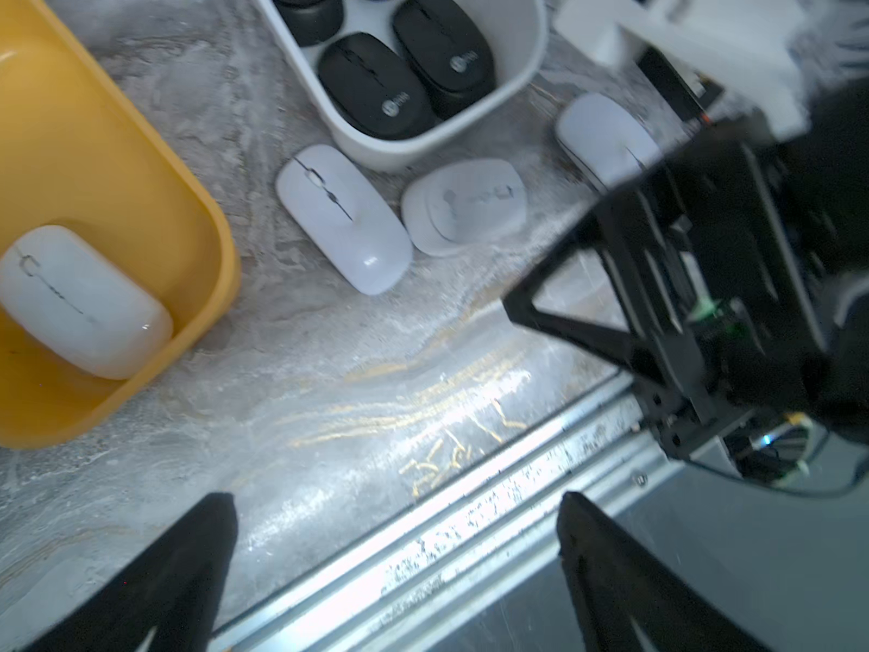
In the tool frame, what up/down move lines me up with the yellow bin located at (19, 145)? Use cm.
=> The up/down offset of the yellow bin located at (19, 145) from the tool axis, in the end effector's frame, is 7.0 cm up.
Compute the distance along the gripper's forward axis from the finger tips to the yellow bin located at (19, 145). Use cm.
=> 20.6 cm forward.
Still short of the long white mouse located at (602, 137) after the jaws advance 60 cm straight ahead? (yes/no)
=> No.
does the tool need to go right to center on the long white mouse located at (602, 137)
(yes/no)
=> Yes.
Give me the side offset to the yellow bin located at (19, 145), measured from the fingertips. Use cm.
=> Approximately 25.8 cm to the left.
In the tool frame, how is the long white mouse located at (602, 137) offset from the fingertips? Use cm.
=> You'd move 16.4 cm to the right, 7.2 cm up and 25.8 cm forward.
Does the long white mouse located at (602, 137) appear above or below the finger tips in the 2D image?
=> In the 2D image, the long white mouse located at (602, 137) is above the finger tips.
